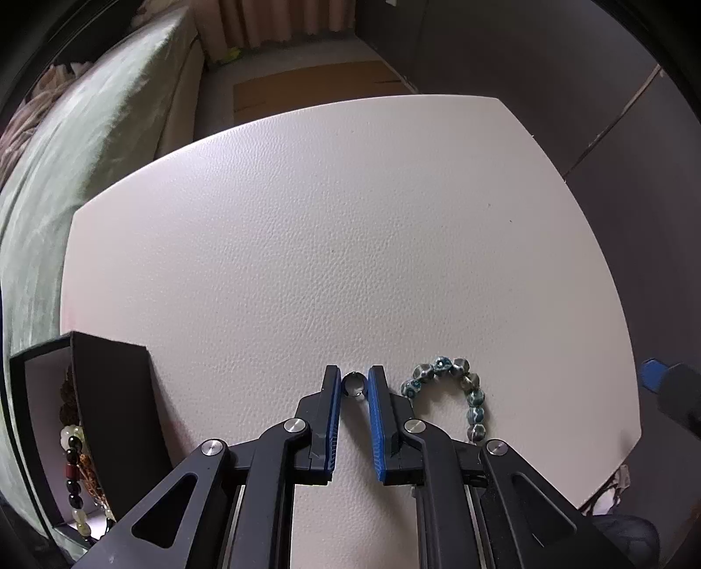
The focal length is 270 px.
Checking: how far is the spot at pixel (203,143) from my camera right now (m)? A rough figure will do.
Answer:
approximately 0.16 m
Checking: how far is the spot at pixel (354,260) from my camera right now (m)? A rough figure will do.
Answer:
approximately 0.14 m
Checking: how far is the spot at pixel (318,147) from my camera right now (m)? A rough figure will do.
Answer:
approximately 0.16 m
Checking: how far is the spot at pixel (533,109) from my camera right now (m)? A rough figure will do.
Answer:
approximately 0.39 m
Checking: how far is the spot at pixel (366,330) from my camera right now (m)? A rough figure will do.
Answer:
approximately 0.13 m
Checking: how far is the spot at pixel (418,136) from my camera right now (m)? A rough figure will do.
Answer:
approximately 0.16 m
